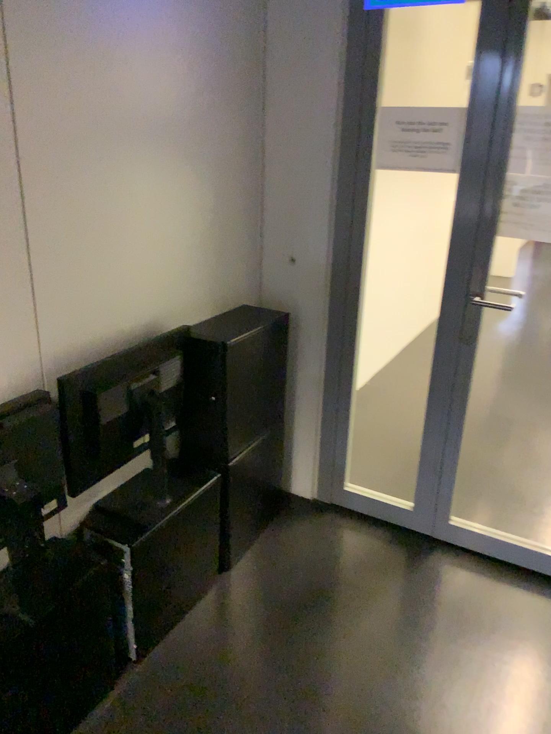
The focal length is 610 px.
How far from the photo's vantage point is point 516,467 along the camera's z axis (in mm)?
3117

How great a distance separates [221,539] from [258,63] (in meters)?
1.75

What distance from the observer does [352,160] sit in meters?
2.24

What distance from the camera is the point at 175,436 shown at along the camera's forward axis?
6.43 feet

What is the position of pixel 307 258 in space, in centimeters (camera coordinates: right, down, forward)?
(13, -40, 241)

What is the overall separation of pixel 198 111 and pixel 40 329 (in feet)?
2.95

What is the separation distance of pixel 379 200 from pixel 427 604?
2363 mm

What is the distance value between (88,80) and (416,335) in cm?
373

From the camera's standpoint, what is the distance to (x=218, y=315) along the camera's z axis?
2338mm

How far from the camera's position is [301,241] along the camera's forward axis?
2.41 m

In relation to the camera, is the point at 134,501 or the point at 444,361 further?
the point at 444,361

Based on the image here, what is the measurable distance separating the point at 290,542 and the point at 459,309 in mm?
1149

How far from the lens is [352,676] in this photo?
189cm

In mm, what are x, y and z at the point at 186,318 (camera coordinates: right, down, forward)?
(-309, -143, 2148)

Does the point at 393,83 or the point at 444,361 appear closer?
the point at 444,361

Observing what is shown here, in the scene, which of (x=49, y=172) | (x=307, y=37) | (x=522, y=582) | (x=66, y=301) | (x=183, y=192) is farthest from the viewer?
(x=522, y=582)

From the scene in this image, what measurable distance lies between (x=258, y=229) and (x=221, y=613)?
1.46m

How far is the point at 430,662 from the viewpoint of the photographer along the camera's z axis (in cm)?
195

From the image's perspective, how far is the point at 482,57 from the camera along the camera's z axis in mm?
1925

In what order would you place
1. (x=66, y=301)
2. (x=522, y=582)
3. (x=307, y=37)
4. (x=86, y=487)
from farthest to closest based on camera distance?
1. (x=522, y=582)
2. (x=307, y=37)
3. (x=86, y=487)
4. (x=66, y=301)

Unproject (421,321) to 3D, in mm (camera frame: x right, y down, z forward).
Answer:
(1191, -306, 4934)

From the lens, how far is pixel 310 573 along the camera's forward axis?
2.33 meters

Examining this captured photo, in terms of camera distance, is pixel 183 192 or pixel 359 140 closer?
pixel 183 192
